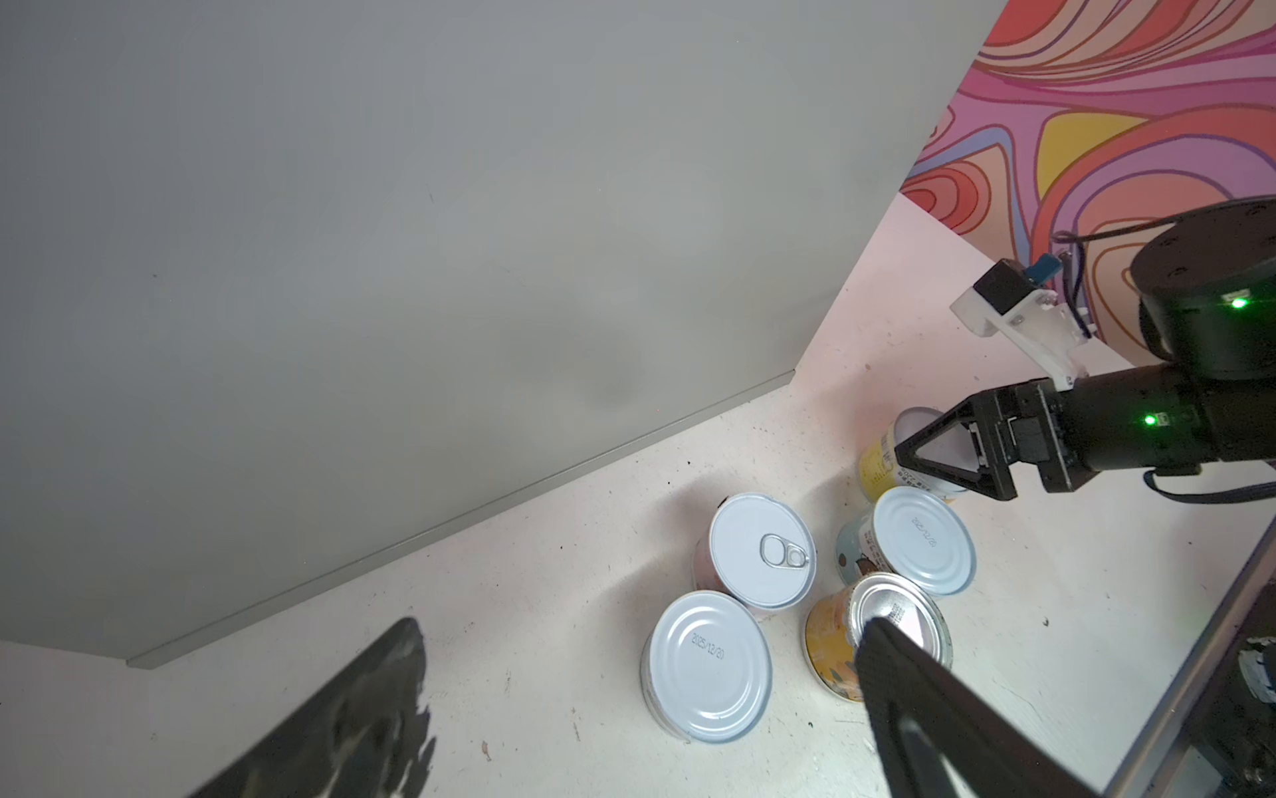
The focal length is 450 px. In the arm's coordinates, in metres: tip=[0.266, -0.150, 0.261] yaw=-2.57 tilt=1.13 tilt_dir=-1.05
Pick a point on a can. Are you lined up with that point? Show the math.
Can: pixel (706, 677)
Going straight down, the gripper lands at: (597, 726)
Error right in the picture ~ 0.061 m
Error up in the picture ~ 0.019 m
Picture right, in the arm's axes = (cos(yaw), sin(yaw)) = (cos(-2.57), sin(-2.57)) = (-0.841, -0.541)
Picture up, in the arm's axes = (-sin(yaw), cos(yaw)) = (0.541, -0.841)
Move = error right * picture right + error up * picture up = 0.061 * (-0.841, -0.541) + 0.019 * (0.541, -0.841) = (-0.041, -0.049) m
New position = tip + move = (0.266, -0.150) + (-0.041, -0.049) = (0.225, -0.199) m
Distance to move = sqrt((-0.041)**2 + (-0.049)**2) = 0.064 m
Lined up (within 0.02 m)? 0.064 >= 0.02, so no
